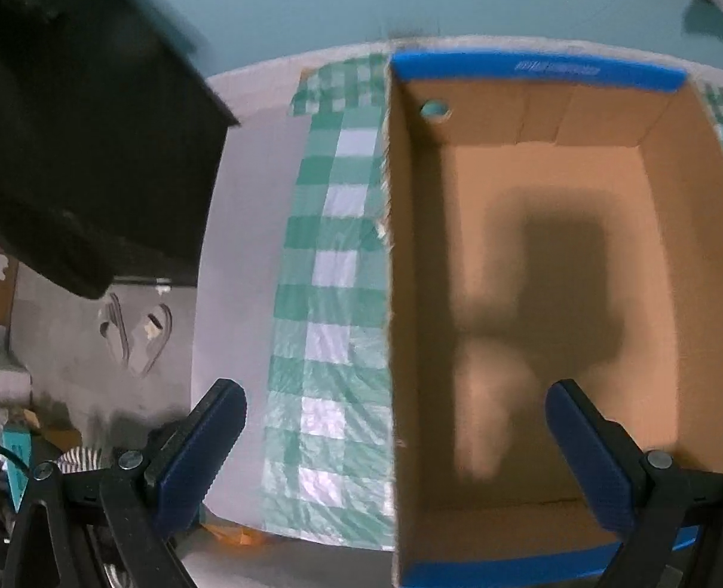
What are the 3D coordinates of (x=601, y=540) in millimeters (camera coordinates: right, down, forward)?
(133, 147, 142)

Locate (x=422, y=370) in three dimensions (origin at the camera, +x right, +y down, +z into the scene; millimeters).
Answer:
(44, 56, 262)

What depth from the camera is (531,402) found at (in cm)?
24.0

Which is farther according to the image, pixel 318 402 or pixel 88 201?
pixel 88 201

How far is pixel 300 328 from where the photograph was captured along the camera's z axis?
0.29 m

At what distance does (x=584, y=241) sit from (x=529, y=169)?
0.08m

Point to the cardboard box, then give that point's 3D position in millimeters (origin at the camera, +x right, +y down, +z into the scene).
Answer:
[575,291], at (162, -1, 246)

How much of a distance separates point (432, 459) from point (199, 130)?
905 mm

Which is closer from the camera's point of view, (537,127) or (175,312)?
(537,127)

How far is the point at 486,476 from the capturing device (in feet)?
0.78

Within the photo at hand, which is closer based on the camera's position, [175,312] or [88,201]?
[88,201]

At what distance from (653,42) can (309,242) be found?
2.945 ft

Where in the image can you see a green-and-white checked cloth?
[331, 291]

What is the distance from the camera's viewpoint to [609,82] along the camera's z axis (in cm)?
17.9

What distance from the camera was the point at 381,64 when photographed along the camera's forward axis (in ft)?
2.33

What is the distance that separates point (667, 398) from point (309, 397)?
0.960 feet

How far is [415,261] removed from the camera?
27.8 cm

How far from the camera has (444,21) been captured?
0.60m

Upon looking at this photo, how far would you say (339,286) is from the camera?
0.954 ft
